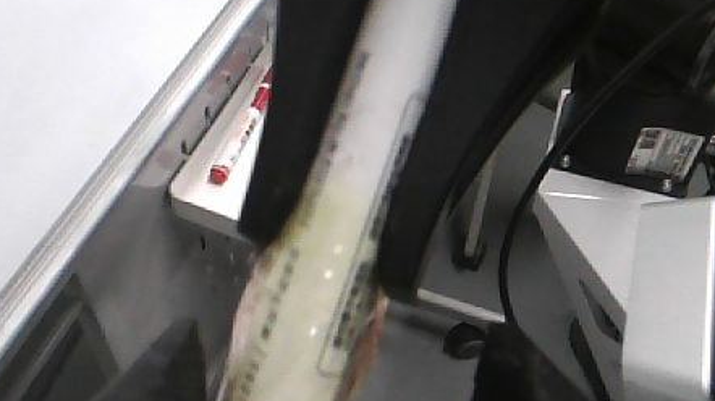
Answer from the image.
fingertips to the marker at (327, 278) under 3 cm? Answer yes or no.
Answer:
Yes
